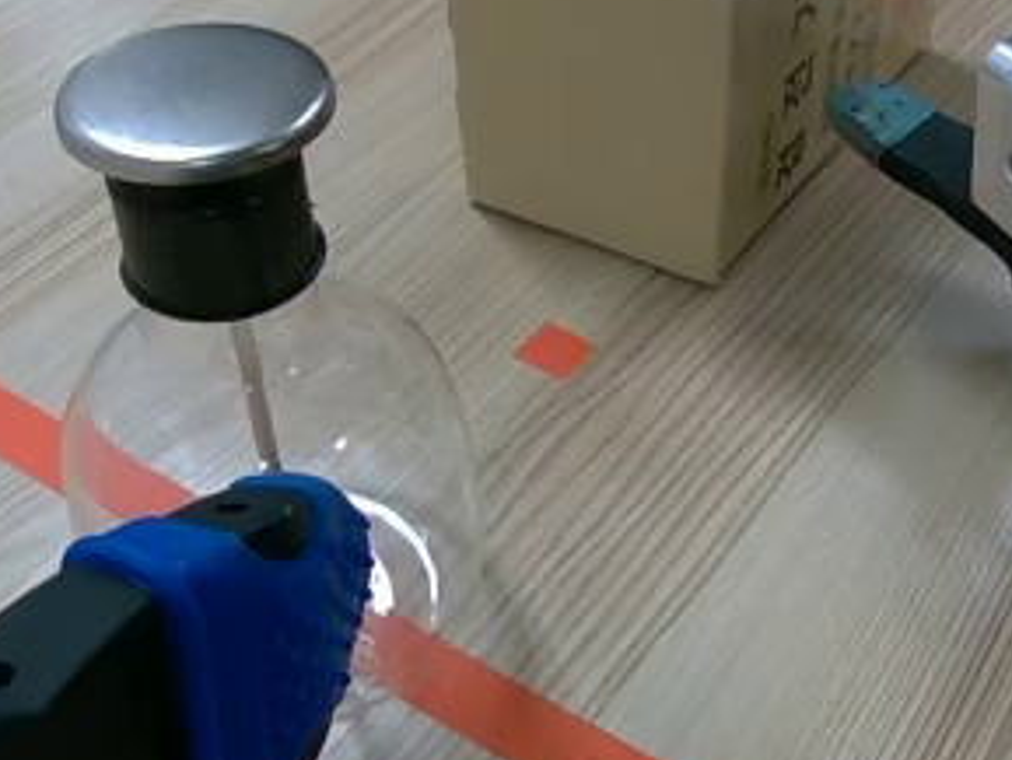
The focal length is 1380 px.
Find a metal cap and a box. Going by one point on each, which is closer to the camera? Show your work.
Metal cap: pixel (204, 99), depth ≈ 24.5 cm
Box: pixel (642, 99), depth ≈ 40.7 cm
Comparison: 24.5 < 40.7
Answer: metal cap
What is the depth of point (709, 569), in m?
0.366
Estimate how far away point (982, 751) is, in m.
0.329
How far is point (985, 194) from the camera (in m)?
0.335
